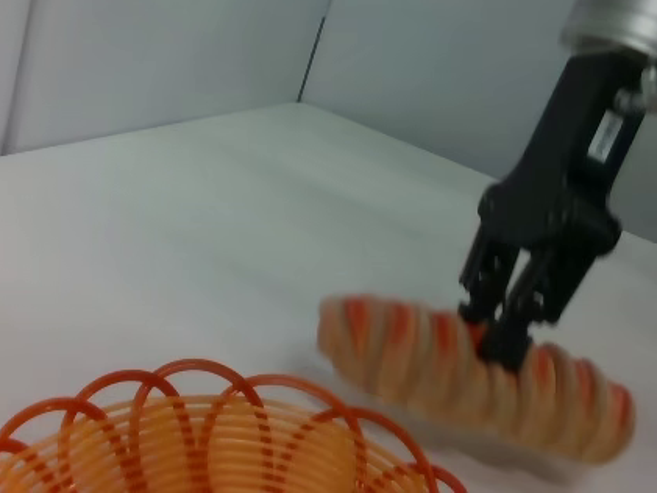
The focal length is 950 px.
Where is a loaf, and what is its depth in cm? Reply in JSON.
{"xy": [476, 376], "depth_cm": 38.0}
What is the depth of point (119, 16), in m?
0.630
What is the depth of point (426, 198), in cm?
71.7
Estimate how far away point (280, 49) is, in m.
0.827
